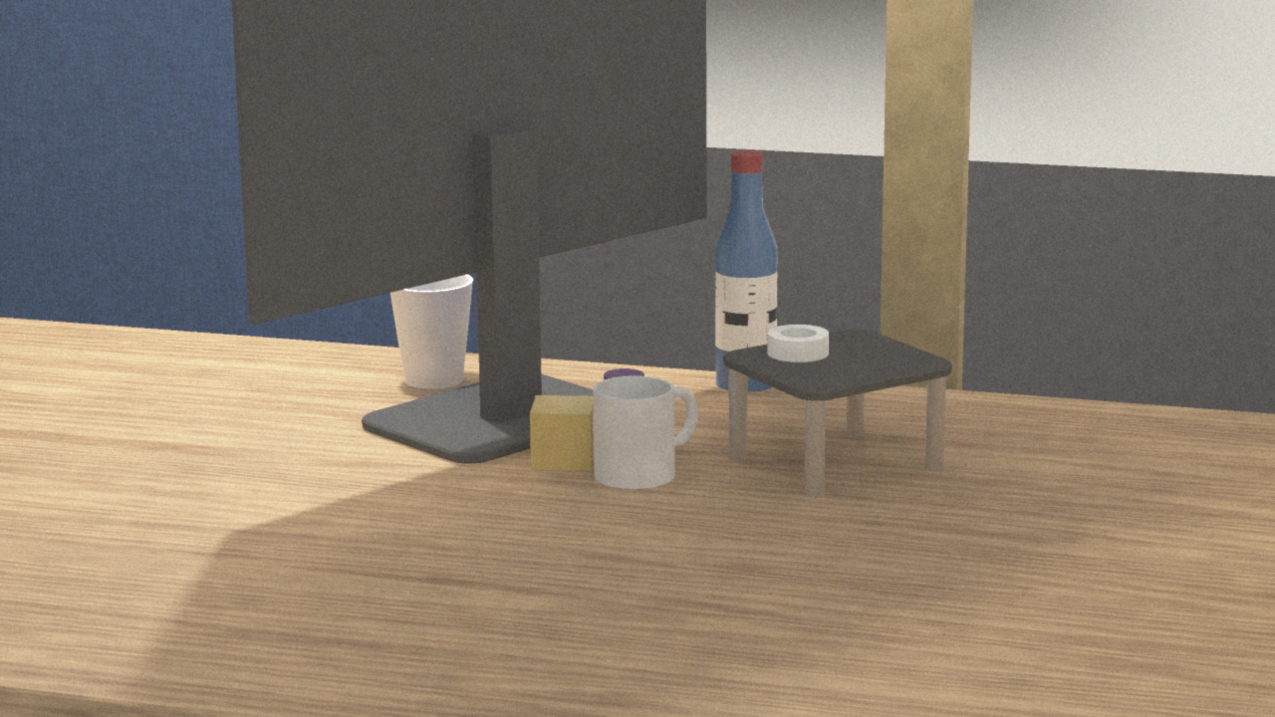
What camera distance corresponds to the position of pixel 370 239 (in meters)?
2.23

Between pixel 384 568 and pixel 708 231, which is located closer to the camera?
pixel 384 568

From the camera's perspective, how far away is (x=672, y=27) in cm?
243.5

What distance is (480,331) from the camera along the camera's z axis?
233.4cm

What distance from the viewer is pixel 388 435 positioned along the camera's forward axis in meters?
2.33

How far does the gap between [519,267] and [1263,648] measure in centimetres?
79.5

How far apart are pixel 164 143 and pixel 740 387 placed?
2148mm

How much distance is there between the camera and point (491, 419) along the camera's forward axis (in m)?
2.35

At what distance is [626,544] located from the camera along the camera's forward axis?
2.07m

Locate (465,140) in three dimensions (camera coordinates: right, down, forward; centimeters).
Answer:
(-15.5, -19.6, 228.2)

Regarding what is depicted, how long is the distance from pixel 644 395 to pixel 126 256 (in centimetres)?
219.9

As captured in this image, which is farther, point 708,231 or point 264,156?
point 708,231

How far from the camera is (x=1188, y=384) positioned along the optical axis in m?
4.86

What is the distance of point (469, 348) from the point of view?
412.0cm

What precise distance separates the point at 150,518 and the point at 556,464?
14.10 inches

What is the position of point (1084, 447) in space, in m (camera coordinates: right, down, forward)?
(0.405, 0.081, 2.295)

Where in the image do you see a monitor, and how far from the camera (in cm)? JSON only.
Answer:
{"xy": [460, 167], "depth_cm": 228.4}

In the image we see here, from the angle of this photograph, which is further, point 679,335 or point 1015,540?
point 679,335
